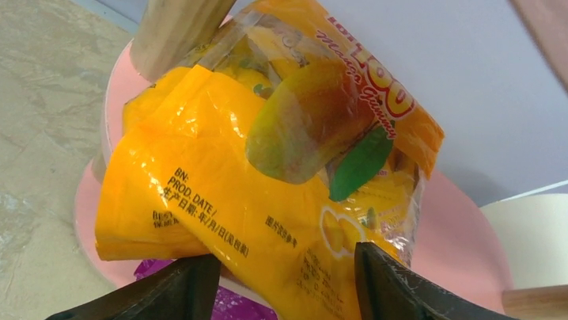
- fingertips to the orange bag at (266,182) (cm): 4.7
